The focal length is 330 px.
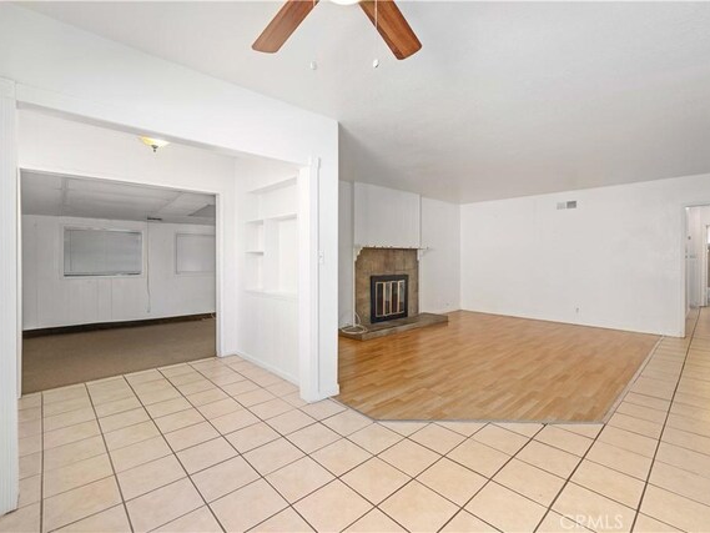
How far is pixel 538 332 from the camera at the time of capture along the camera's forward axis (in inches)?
213

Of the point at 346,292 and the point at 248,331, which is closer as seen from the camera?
the point at 248,331

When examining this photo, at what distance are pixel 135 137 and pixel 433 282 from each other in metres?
5.80

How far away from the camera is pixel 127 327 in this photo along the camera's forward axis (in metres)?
6.41

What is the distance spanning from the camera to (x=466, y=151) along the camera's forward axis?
12.9 feet

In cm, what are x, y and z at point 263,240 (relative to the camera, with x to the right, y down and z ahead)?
(-112, -33, 405)

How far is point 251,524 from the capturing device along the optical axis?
1.57 m

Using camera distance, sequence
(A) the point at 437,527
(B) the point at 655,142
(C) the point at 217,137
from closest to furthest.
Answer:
(A) the point at 437,527
(C) the point at 217,137
(B) the point at 655,142

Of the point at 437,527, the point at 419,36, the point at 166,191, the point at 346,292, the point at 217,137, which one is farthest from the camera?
the point at 346,292

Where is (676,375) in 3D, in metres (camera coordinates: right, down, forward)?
(3.47, 1.17, 3.41)

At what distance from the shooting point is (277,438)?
233 centimetres

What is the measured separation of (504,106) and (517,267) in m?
4.83

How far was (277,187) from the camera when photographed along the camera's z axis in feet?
12.2

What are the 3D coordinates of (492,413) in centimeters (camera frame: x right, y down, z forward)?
(112, 120, 262)

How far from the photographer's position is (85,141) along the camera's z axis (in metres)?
3.30

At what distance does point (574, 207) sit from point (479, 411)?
5.10 meters

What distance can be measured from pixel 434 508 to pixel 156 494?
1.49 m

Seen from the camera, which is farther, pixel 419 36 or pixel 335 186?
pixel 335 186

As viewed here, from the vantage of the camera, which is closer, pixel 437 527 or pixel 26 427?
pixel 437 527

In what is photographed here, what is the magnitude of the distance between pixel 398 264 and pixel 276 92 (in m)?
4.42

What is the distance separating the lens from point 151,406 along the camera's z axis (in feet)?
9.46

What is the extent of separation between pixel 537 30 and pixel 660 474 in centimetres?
265

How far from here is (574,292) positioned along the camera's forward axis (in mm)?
6041
